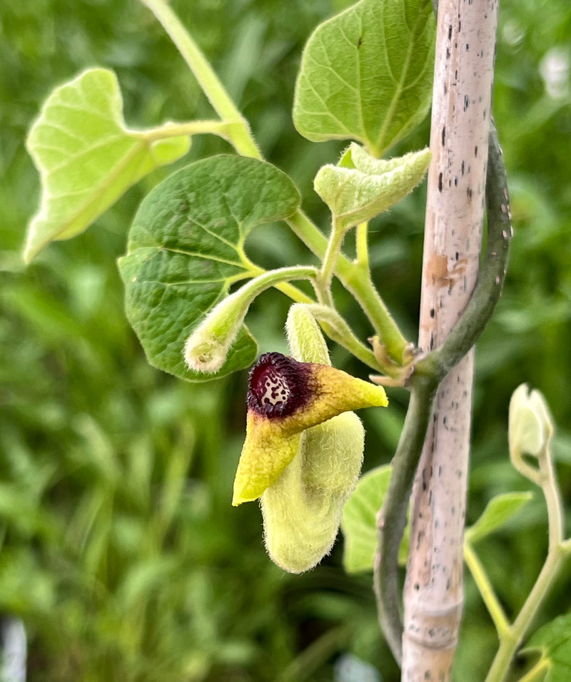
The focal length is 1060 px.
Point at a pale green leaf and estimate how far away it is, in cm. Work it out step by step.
Pixel: (198, 254)
Endpoints: (150, 363), (238, 158)
Span in the image = √((238 − 150)² + (363 − 158)²) = 223 px
Actual span ≈ 3.7 cm
Depth = focal length × actual span / span in the image = 1060 × 3.7 / 223 = 17.6 cm
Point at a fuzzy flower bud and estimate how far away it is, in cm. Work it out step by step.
Pixel: (216, 334)
Endpoints: (193, 369), (243, 292)
Span in the image = √((243 − 193)² + (369 − 292)²) = 92 px
Actual span ≈ 1.4 cm
Depth = focal length × actual span / span in the image = 1060 × 1.4 / 92 = 16.1 cm
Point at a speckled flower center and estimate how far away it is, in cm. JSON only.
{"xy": [278, 385], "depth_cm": 15.3}
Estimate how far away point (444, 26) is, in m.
0.162
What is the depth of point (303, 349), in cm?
16.3
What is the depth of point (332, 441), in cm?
16.0
